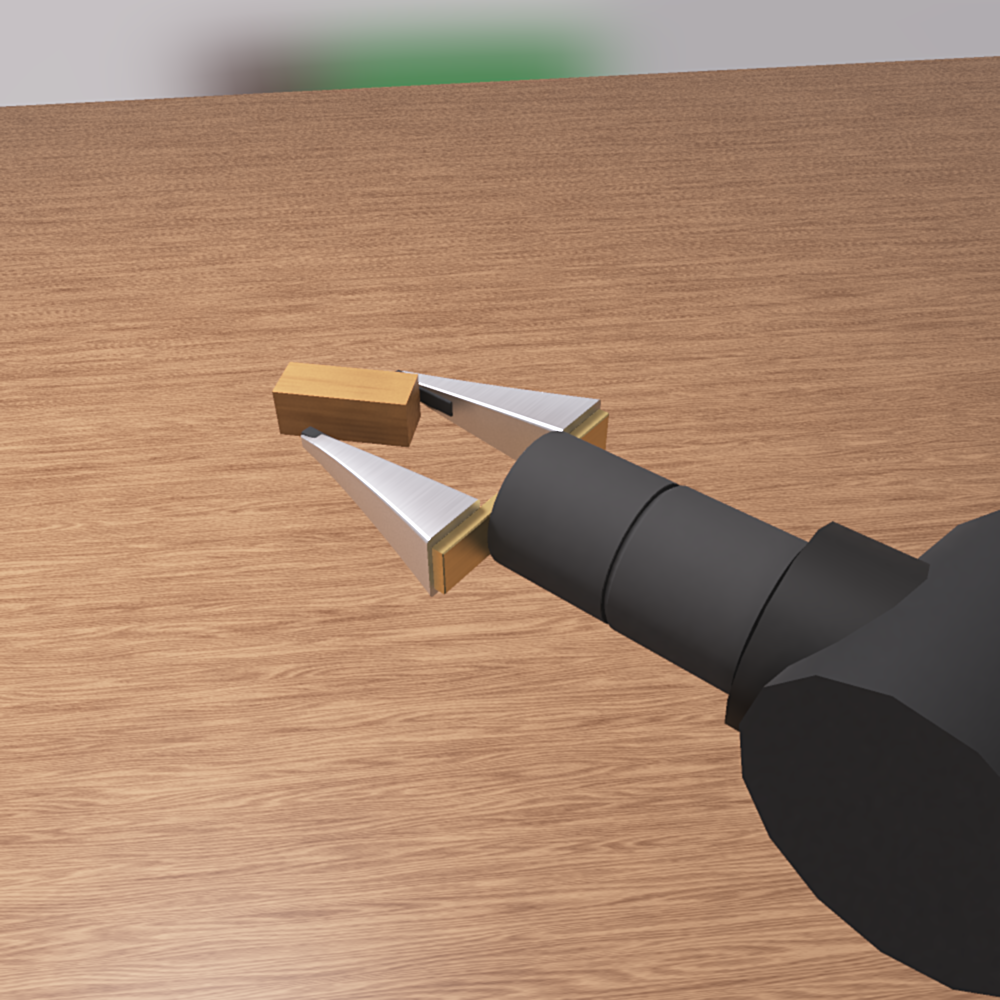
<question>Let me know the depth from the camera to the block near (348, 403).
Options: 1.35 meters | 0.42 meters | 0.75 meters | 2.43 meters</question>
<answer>0.42 meters</answer>
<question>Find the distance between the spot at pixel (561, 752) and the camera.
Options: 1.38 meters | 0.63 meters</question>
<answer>1.38 meters</answer>
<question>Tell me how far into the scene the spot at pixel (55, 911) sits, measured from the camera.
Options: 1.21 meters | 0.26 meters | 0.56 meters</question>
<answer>1.21 meters</answer>
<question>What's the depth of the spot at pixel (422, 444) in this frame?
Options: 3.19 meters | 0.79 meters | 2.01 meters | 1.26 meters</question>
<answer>2.01 meters</answer>
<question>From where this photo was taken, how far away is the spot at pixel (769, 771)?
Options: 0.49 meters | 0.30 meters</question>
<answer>0.30 meters</answer>
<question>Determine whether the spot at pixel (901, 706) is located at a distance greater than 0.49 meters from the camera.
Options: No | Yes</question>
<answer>No</answer>
